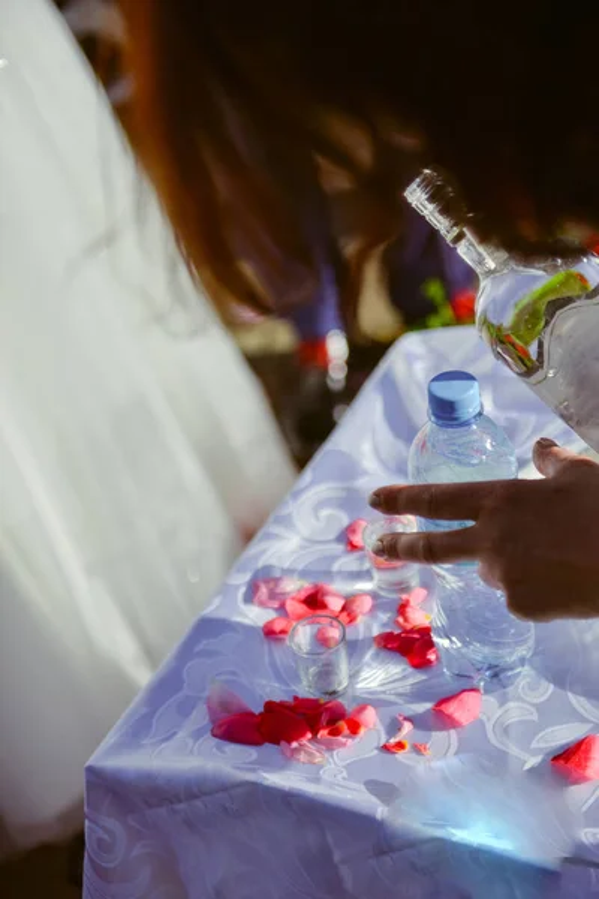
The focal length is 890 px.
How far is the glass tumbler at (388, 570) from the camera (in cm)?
97.5
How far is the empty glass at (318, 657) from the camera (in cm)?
85.0
